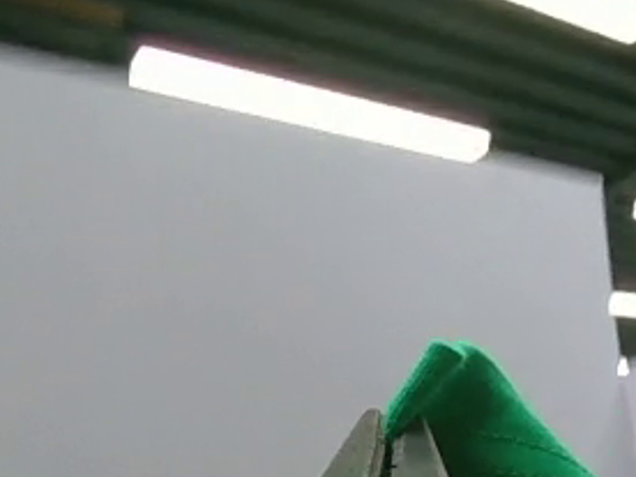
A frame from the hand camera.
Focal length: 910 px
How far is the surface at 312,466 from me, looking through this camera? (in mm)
954 millimeters or so.
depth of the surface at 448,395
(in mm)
I'd estimate 132 millimeters.
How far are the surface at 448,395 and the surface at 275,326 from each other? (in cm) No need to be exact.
My estimate is 86 centimeters.
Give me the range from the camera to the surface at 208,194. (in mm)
Somewhere near 1011 millimeters.
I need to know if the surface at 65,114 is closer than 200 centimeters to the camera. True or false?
true
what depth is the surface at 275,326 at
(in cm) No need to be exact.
Somewhere near 99 centimeters.
